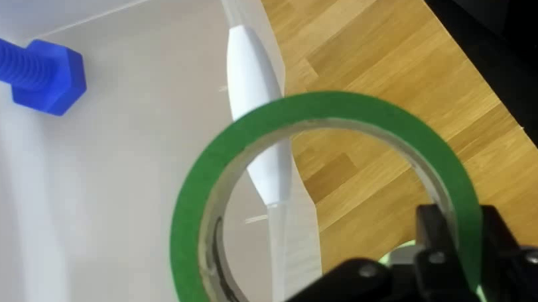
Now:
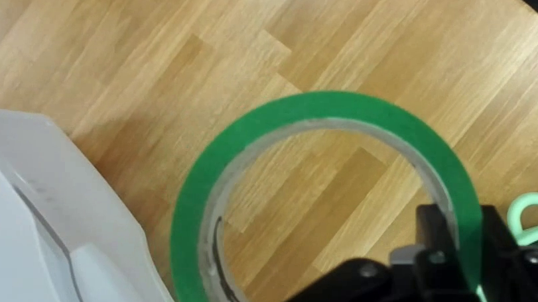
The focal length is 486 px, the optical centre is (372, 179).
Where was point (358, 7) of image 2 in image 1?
[369, 57]
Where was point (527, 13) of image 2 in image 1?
[485, 88]
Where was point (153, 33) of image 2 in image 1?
hidden
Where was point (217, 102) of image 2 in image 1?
hidden
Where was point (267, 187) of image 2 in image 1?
hidden
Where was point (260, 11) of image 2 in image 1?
[306, 45]
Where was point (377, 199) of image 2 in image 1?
[344, 191]
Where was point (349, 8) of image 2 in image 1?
[363, 57]
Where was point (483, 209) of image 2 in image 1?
on the gripper
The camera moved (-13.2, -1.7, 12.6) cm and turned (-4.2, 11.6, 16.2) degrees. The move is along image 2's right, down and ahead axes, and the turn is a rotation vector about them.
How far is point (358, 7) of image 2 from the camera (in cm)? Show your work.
Same point in image 1: (369, 57)
Lens distortion: small
Corrected for the turn = (369, 57) rotated by (4.2, -11.6, -16.2) degrees = (228, 35)
Disparity in x = 228 - 358 = -130 px
Pixels from centre = 228 - 372 = -144 px
Depth = (focal length * move right - pixels from centre * move ahead) / disparity = (486 * (-13.2) - (-144) * 12.6) / (-130) = (-6415.2 - (-1814.4)) / (-130) = -4600.8 / (-130) = 35.4 cm
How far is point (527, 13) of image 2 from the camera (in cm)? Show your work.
Same point in image 1: (485, 88)
Lens distortion: small
Corrected for the turn = (485, 88) rotated by (4.2, -11.6, -16.2) degrees = (352, 39)
Disparity in x = 352 - 527 = -175 px
Pixels from centre = 352 - 372 = -20 px
Depth = (focal length * move right - pixels from centre * move ahead) / disparity = (486 * (-13.2) - (-20) * 12.6) / (-175) = (-6415.2 - (-252)) / (-175) = -6163.2 / (-175) = 35.2 cm
